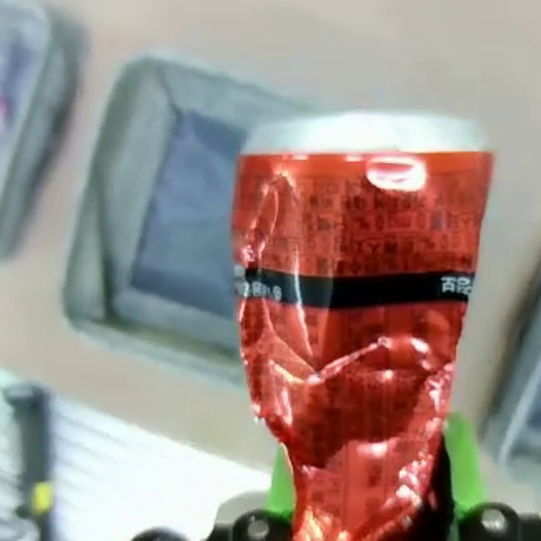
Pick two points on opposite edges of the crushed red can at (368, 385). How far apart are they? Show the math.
Actual size ~ 3.7 cm
Endpoints: (246, 375), (450, 392)
Size in pixels = sqrt((450 - 246)**2 + (392 - 375)**2) = 205 px
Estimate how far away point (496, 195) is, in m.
0.49
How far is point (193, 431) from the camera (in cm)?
53.6
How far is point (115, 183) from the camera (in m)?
0.46
